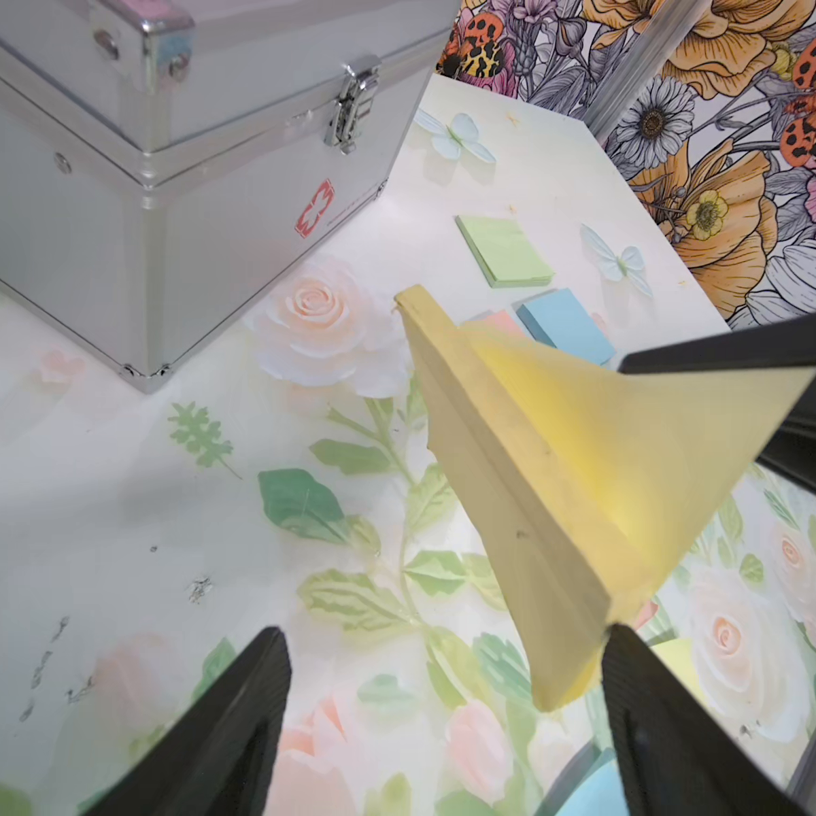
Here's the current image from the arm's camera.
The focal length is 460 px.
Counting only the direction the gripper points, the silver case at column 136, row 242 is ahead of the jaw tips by 9.8cm.
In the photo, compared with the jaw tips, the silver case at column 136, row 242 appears higher.
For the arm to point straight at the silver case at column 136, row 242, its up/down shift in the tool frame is 6.1cm up.
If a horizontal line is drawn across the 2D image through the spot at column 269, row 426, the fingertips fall below it.
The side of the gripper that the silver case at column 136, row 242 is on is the left.
